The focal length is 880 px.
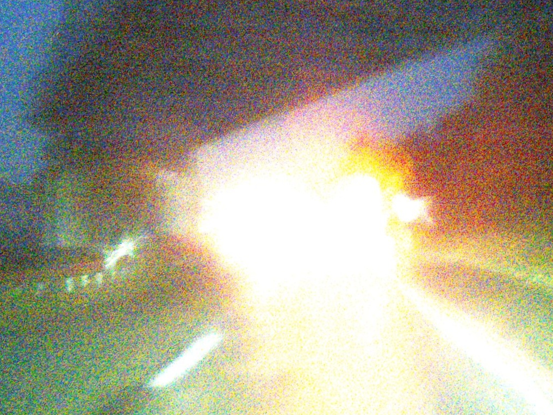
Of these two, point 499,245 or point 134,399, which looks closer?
point 134,399

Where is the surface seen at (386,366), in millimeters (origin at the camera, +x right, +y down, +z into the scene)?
(1183, 1631, 9365)

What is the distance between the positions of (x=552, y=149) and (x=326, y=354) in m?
26.0

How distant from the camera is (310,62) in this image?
82.6ft

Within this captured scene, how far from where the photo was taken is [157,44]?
937 inches

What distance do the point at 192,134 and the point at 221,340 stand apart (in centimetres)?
3007

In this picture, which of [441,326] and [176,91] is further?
[176,91]

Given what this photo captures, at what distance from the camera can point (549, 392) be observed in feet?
25.5

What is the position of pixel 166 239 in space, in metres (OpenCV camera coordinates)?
(-5.32, 1.50, 43.52)

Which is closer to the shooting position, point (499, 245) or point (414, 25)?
point (414, 25)

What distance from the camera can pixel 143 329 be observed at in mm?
13020

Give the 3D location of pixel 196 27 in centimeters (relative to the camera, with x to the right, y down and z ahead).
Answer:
(-182, -394, 2055)

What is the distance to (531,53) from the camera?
33794 millimetres

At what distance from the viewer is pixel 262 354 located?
34.4ft

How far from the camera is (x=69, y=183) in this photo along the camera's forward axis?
38.8m

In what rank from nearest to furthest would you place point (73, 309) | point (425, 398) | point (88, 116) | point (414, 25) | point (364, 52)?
point (425, 398), point (73, 309), point (414, 25), point (364, 52), point (88, 116)

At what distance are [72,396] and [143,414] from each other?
50.2 inches

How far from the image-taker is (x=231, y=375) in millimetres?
9057

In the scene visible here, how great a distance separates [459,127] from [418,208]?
549cm

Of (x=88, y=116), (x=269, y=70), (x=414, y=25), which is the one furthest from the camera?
(x=88, y=116)

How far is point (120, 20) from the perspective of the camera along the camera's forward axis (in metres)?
23.4

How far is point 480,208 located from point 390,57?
30701 millimetres

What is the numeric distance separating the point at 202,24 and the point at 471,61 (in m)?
18.6
